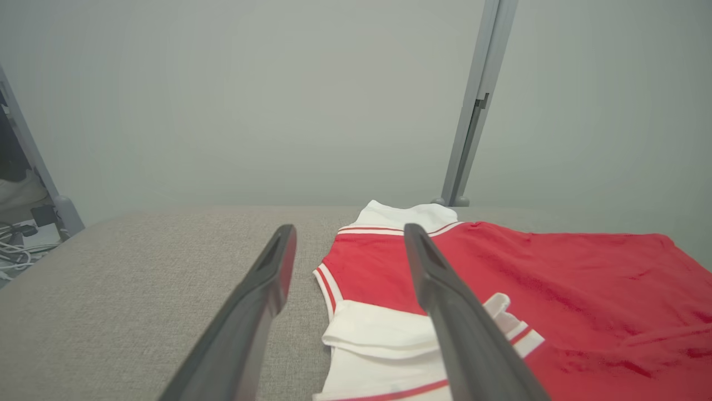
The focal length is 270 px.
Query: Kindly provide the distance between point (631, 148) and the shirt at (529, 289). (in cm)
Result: 77.0
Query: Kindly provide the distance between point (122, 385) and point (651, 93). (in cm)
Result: 107.6
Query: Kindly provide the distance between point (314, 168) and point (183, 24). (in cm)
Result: 38.0
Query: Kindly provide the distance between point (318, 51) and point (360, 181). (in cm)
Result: 30.5
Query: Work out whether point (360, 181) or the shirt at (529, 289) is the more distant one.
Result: point (360, 181)
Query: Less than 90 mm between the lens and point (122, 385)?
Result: No.
